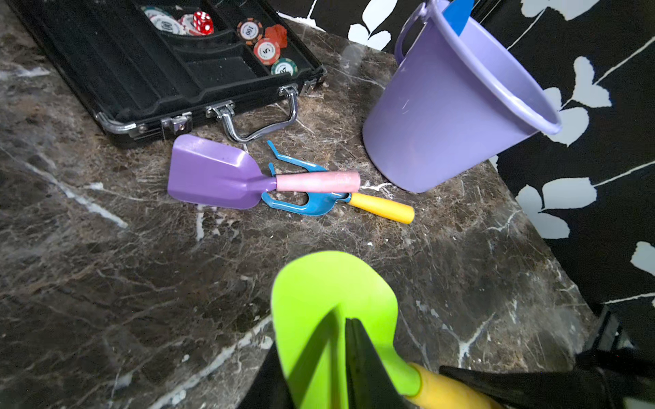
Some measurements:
1. what is distance of pixel [51, 100] to the camera
~20.2 centimetres.
2. Of pixel [305, 79] and pixel [117, 256], which is a longer way from the camera?
Pixel [305, 79].
3. Give the depth of pixel [357, 236] relative to the camera.
~28.8 centimetres.
4. Is pixel [337, 86] less than 20 centimetres out from the lens? Reply YES or NO.
NO.
5. Depth order question: does pixel [142, 150] come after pixel [470, 329] going away from the camera? Reply YES or NO.
NO.
6. Measure the straight-line distance from pixel [337, 86] to pixel [117, 256].
~39.6 centimetres.
